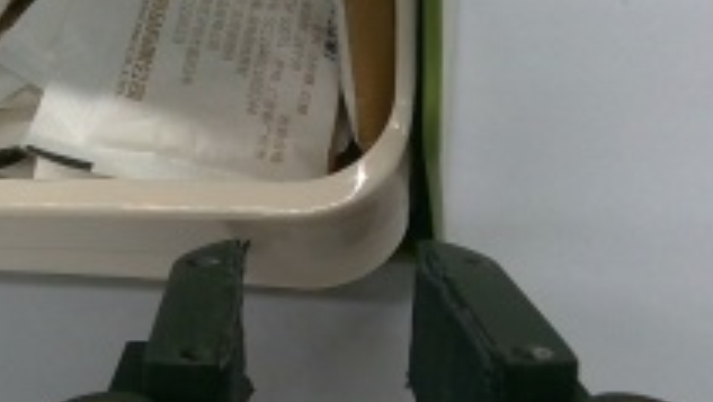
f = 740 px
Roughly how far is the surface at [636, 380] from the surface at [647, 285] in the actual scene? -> about 2.3 centimetres
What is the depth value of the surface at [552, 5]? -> about 22.3 centimetres
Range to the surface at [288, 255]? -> about 10.5 centimetres
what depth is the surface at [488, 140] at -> about 19.1 centimetres
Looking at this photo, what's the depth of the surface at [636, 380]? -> about 14.5 centimetres
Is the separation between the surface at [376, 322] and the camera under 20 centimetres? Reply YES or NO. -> YES
